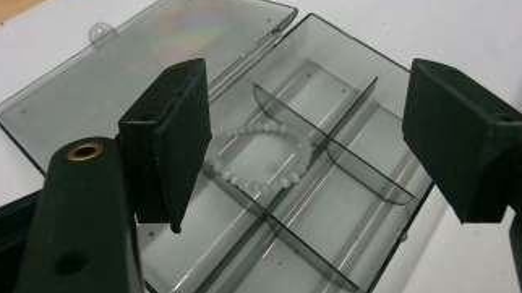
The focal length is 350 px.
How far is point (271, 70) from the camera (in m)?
0.247
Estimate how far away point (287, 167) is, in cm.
22.6
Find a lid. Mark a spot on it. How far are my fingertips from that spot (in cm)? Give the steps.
Where the fingertips would meet: pixel (313, 106), depth ≈ 11.2 cm
Lid: pixel (214, 23), depth ≈ 29.7 cm
Forward = object depth - fingertip depth = 29.7 - 11.2 = 18.5 cm
Right of the fingertips ≈ -6.7 cm
Down from the fingertips ≈ -6.7 cm
Total distance = sqrt(forward^2 + right^2 + down^2) = sqrt(18.5^2 + (-6.7)^2 + (-6.7)^2) = 20.8 cm
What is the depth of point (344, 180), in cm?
22.7
